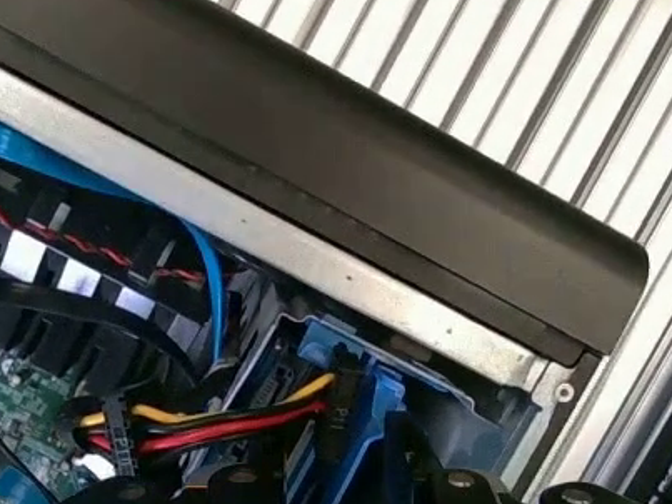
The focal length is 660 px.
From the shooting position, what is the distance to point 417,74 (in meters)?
0.329

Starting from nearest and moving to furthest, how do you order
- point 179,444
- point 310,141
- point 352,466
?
point 179,444
point 310,141
point 352,466

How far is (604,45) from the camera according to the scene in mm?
344

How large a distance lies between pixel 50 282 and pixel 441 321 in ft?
0.447

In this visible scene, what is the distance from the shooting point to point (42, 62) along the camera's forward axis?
14.3cm

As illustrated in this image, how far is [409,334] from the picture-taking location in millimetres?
159

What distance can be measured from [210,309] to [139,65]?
96 millimetres

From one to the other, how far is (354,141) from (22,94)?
7.6 cm

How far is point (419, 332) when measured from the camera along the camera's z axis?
0.159 m

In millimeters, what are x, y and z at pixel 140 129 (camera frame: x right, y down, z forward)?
(-45, -28, 147)

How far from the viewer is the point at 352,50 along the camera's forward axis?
32.4 cm

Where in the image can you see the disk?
[371, 461]

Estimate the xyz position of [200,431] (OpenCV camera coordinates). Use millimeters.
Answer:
(-27, 35, 128)

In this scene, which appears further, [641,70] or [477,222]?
[641,70]

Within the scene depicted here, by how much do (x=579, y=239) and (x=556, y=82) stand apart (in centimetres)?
20.3

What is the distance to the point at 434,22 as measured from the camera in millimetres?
331

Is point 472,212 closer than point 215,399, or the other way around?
point 472,212

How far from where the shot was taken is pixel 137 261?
20.7 centimetres
